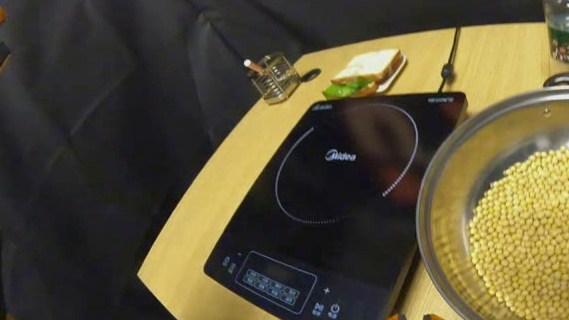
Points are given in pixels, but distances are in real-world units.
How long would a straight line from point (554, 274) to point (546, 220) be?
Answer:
2.1 in
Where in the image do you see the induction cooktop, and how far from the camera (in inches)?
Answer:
(338, 204), 12.4 in
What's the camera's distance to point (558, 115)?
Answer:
8.3 in
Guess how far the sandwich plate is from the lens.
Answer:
22.1 in
